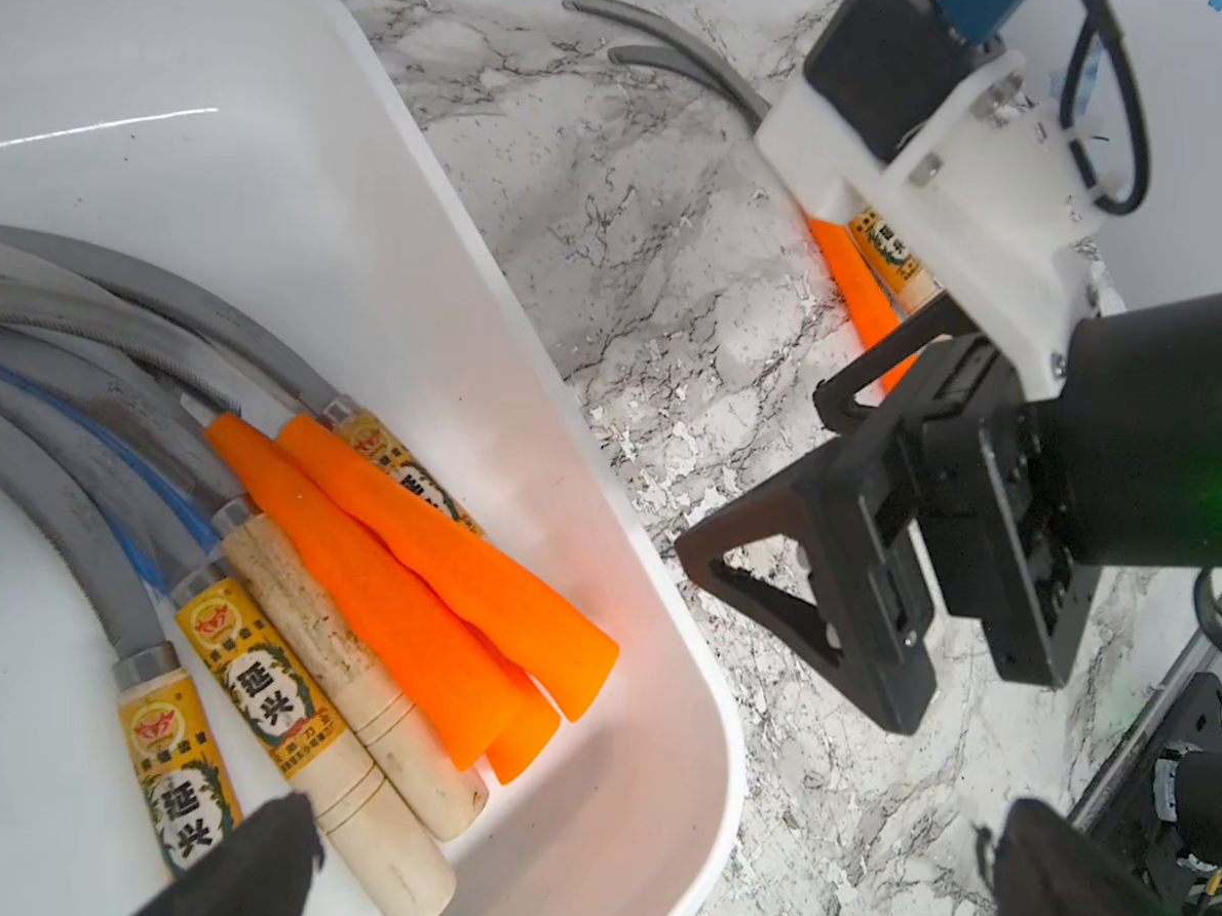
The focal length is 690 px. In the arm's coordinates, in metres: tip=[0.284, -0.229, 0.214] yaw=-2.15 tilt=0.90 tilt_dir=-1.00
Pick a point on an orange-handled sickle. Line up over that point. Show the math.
Orange-handled sickle: at (450, 675)
Spot straight below the gripper: (412, 744)
Error right in the picture ≈ 0.009 m
Error up in the picture ≈ 0.021 m
Picture right, in the arm's axes = (cos(yaw), sin(yaw)) = (cos(-2.15), sin(-2.15)) = (-0.547, -0.837)
Picture up, in the arm's axes = (-sin(yaw), cos(yaw)) = (0.837, -0.547)
Move = error right · picture right + error up · picture up = 0.009 · (-0.547, -0.837) + 0.021 · (0.837, -0.547) = (0.013, -0.019) m
Goal = tip + move = (0.284, -0.229) + (0.013, -0.019) = (0.297, -0.248) m
Distance to move = √(0.013² + (-0.019)²) = 0.023 m
Lined up already (within 0.02 m)? 0.023 ≥ 0.02, so no
